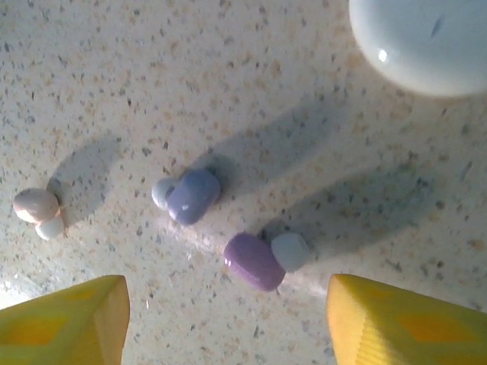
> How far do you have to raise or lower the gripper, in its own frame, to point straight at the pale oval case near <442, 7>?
It's 66 millimeters up.
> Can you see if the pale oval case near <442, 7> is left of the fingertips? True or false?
False.
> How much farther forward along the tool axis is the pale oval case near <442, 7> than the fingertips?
Looks like 20 millimeters.
